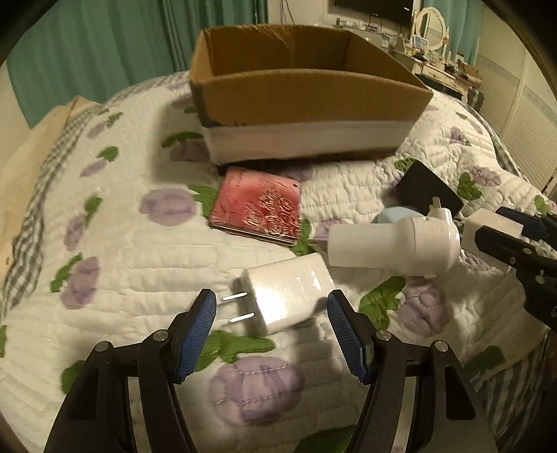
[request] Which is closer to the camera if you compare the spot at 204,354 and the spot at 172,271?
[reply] The spot at 204,354.
